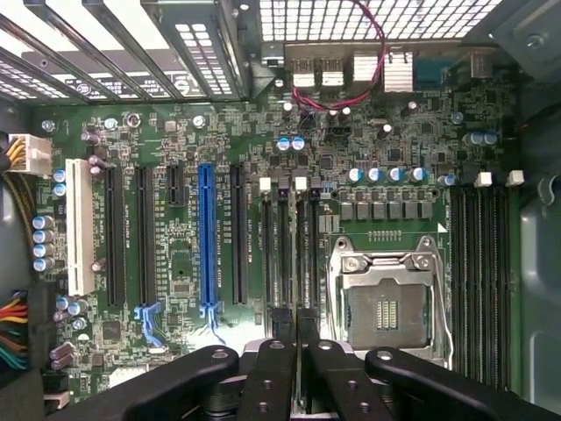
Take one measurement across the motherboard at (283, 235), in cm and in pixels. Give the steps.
True span ≈ 27.0 cm
Endpoints: (53, 254), (456, 222)
Span in the image = √((456 − 53)² + (254 − 222)²) = 404 px
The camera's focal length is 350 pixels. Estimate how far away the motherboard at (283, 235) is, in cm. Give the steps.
Depth = focal length × true span / span in the image = 350 × 27.0 / 404 = 23.4 cm
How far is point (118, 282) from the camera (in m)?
0.23
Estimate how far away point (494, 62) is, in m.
0.22
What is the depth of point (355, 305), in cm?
22.6
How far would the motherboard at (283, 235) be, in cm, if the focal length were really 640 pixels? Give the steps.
Depth = focal length × true span / span in the image = 640 × 27.0 / 404 = 42.8 cm
